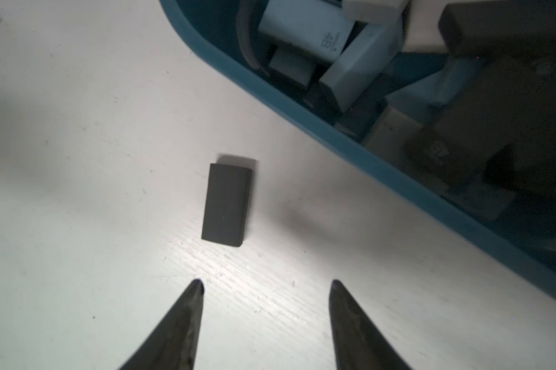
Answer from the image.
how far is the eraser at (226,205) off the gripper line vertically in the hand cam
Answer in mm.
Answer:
up: 2
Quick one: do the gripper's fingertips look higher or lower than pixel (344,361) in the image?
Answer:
higher
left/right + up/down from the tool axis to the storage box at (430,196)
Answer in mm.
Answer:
right: 51 and up: 47
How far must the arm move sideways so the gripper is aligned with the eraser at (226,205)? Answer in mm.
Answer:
left: 22
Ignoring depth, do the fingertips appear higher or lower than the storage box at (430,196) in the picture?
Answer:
lower
